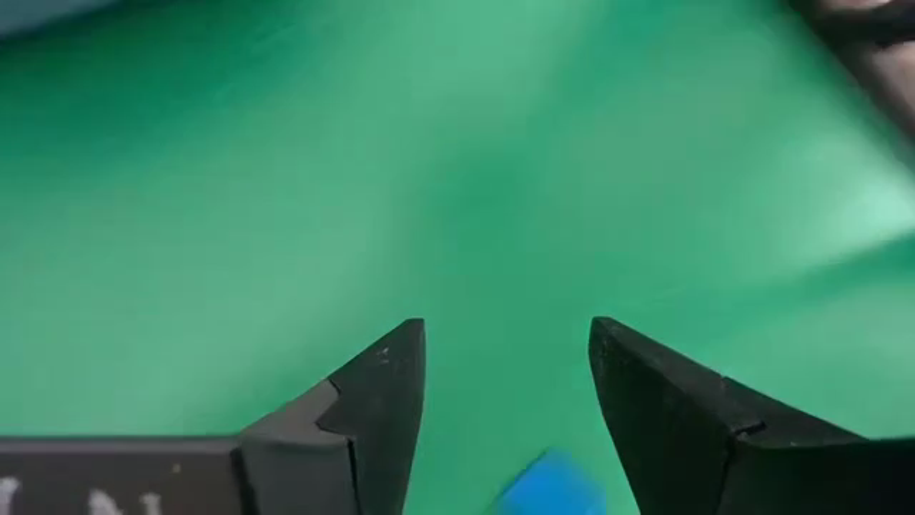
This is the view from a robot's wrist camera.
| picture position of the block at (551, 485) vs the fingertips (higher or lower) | lower |
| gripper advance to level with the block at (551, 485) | 0.064 metres |
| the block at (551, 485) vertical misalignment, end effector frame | down by 0.109 metres |
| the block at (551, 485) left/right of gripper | right |
